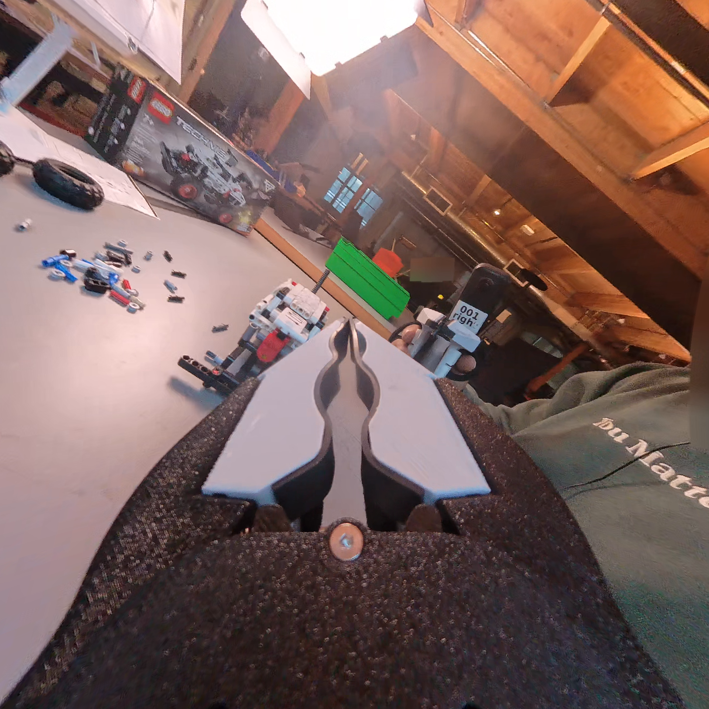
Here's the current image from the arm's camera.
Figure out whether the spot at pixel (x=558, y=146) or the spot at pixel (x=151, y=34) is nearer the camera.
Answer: The spot at pixel (x=151, y=34).
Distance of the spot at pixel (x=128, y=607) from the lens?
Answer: About 4.6 cm.
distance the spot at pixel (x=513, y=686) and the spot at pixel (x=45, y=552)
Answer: About 16.8 cm.
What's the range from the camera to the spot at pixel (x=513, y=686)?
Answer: About 3.8 cm.
